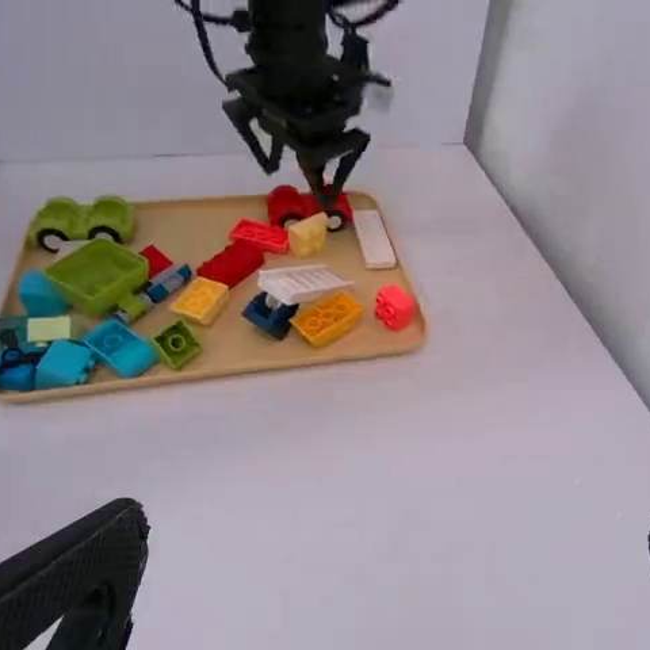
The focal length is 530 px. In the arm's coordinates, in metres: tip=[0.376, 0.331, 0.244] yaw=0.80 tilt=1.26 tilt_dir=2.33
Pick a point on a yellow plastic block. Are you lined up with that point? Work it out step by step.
Yellow plastic block: pixel (331, 318)
Spot straight below the gripper: below the image
Offset right in the image ≈ -0.039 m
Offset up in the image ≈ 0.315 m
Image right, in the arm's axes = (cos(yaw), sin(yaw)) = (cos(0.80), sin(0.80)) = (0.697, 0.717)
Image up, in the arm's axes = (-sin(yaw), cos(yaw)) = (-0.717, 0.697)
Move = offset right × image right + offset up × image up = -0.039 × (0.697, 0.717) + 0.315 × (-0.717, 0.697) = (-0.253, 0.192) m
Goal = tip + move = (0.376, 0.331) + (-0.253, 0.192) = (0.123, 0.523) m
Length of the move = √((-0.253)² + 0.192²) = 0.318 m
Lined up (within 0.02 m)? 0.318 ≥ 0.02, so no
